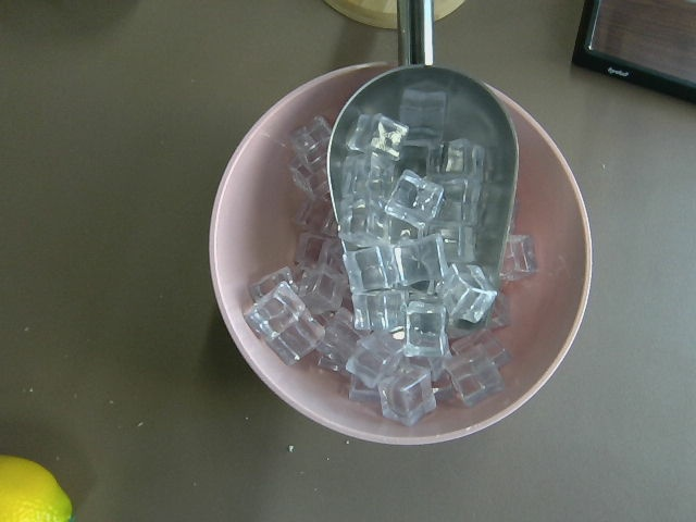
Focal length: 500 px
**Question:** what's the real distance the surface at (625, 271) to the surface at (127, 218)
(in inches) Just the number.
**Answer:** 14.2

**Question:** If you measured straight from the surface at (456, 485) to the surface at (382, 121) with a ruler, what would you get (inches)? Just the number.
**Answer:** 9.6

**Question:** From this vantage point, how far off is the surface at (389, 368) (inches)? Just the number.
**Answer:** 10.7

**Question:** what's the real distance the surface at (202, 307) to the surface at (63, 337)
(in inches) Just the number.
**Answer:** 3.6

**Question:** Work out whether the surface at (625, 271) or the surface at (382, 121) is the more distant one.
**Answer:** surface at (625, 271)

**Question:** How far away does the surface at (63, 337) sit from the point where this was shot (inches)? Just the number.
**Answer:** 13.1

